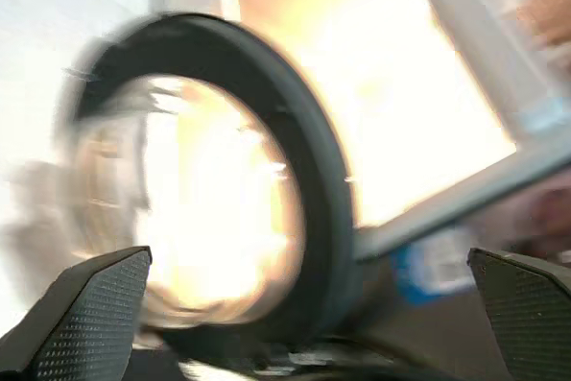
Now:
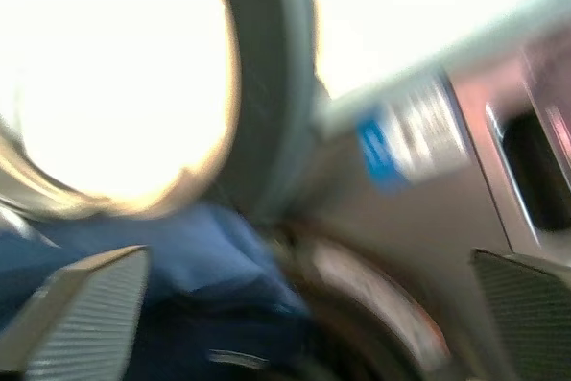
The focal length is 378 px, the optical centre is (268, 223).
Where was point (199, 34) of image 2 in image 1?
[273, 204]
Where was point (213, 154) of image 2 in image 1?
[283, 281]
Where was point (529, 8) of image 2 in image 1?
[514, 177]
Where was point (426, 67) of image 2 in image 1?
[443, 216]
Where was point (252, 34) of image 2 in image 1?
[309, 204]
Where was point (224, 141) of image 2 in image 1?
[290, 273]
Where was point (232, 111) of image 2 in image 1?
[296, 253]
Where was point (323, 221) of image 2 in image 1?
[372, 332]
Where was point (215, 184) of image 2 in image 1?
[284, 303]
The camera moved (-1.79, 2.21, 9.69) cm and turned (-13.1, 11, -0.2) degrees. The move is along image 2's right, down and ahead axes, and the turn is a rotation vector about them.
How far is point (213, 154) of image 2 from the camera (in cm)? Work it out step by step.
In image 1: (283, 281)
Lens distortion: small
Without the rotation = (283, 281) rotated by (13.1, -11, 0.2) degrees = (210, 194)
Disparity in y = 194 - 154 = 40 px
Pixels from centre = 194 - 223 = -29 px
Depth = (focal length · move down - pixels from centre · move ahead) / disparity = (378 · 2.21 - (-29) · 9.69) / 40 = (835.38 - (-281.01)) / 40 = 1116.39 / 40 = 27.9 cm
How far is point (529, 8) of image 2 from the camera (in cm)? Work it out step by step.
In image 1: (514, 177)
Lens distortion: small
Without the rotation = (514, 177) rotated by (13.1, -11, 0.2) degrees = (431, 95)
Disparity in x = 431 - 529 = -98 px
Pixels from centre = 431 - 268 = 163 px
Depth = (focal length · move right - pixels from centre · move ahead) / disparity = (378 · (-1.79) - 163 · 9.69) / (-98) = (-676.62 - 1579.47) / (-98) = -2256.09 / (-98) = 23.0 cm
